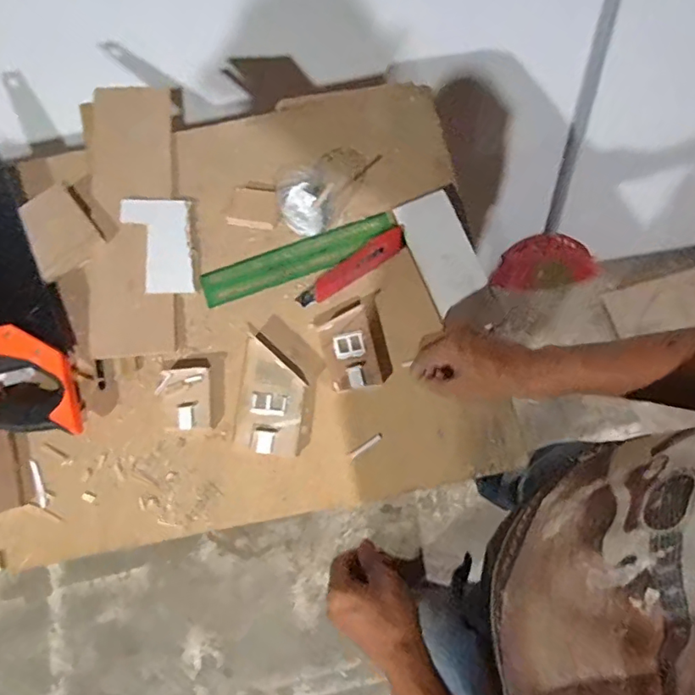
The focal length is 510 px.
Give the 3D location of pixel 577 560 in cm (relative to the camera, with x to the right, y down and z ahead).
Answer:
(14.6, 13.5, 32.5)

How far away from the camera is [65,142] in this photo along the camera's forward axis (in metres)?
1.05

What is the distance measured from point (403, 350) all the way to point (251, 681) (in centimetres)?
108.0

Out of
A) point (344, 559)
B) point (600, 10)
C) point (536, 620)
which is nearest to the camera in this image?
point (536, 620)

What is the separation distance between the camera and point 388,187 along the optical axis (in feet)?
2.28

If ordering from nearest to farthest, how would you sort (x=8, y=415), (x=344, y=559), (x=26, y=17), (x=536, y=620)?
(x=536, y=620) → (x=344, y=559) → (x=8, y=415) → (x=26, y=17)

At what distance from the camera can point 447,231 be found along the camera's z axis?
25.68 inches

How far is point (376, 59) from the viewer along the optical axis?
43.80 inches

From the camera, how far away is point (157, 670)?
1262 millimetres

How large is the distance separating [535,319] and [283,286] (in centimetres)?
100.6

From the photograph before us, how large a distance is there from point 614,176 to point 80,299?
1275mm

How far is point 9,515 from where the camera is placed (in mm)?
583

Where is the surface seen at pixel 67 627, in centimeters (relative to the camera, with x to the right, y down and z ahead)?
(-70.1, 70.1, 128.6)

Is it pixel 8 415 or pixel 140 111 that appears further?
pixel 140 111

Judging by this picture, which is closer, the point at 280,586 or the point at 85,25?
the point at 85,25

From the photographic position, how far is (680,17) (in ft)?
3.67

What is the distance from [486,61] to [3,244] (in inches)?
38.82

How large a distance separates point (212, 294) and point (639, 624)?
54.8cm

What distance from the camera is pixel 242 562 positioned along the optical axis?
1.32m

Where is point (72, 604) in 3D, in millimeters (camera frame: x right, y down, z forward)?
(-697, 652, 1303)

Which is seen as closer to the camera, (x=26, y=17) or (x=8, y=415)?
(x=8, y=415)

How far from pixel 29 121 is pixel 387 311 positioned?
2.784 ft

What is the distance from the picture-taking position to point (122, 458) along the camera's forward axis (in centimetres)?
60.8
